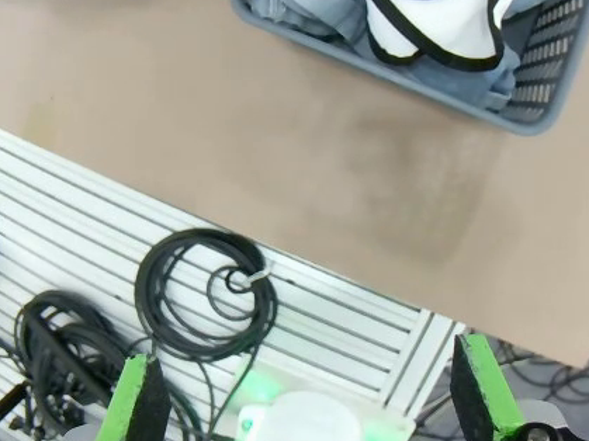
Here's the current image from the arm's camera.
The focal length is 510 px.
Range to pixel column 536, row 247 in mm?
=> 421mm
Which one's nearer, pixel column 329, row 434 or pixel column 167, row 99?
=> Pixel column 167, row 99
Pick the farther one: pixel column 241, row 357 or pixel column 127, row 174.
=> Pixel column 241, row 357
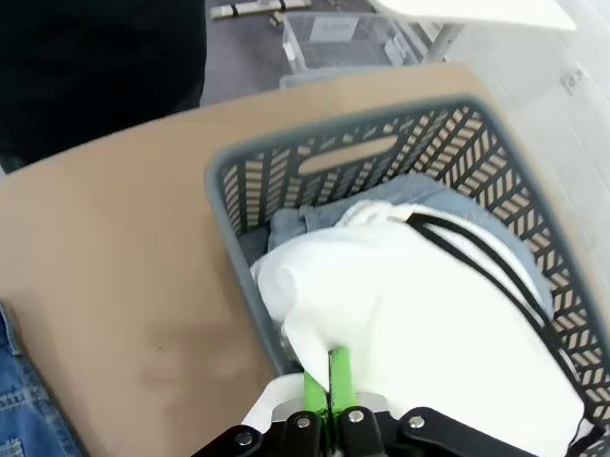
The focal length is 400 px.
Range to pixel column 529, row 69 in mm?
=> 1307mm
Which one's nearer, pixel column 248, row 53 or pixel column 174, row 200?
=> Pixel column 174, row 200
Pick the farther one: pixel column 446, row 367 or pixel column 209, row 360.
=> Pixel column 209, row 360
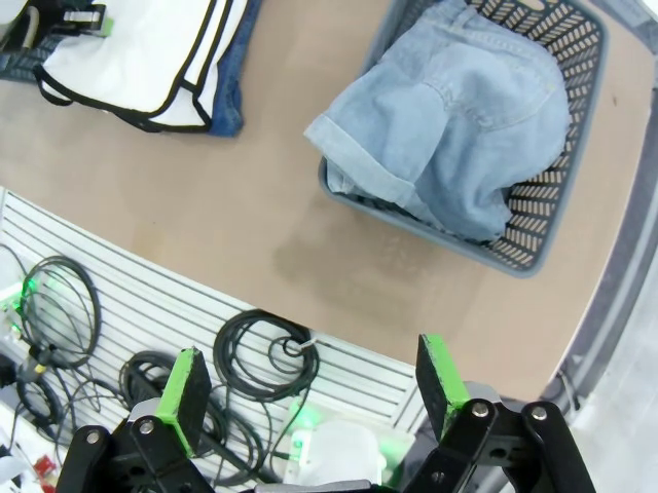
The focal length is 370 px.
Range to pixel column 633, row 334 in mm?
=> 1193mm
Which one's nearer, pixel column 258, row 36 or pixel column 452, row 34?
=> Pixel column 452, row 34
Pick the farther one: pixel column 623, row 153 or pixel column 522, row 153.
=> Pixel column 623, row 153
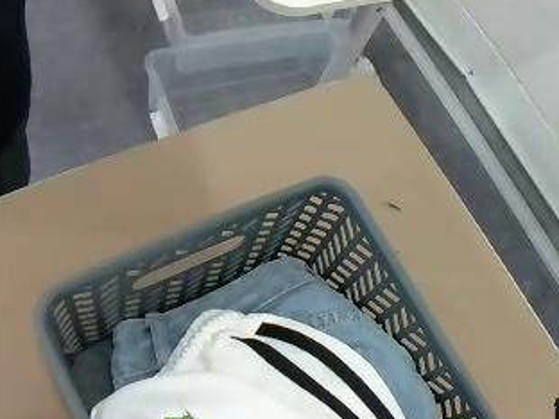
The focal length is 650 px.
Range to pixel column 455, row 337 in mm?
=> 544mm
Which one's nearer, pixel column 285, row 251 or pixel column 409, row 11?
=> Pixel column 285, row 251
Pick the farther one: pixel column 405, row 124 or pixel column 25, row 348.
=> Pixel column 405, row 124
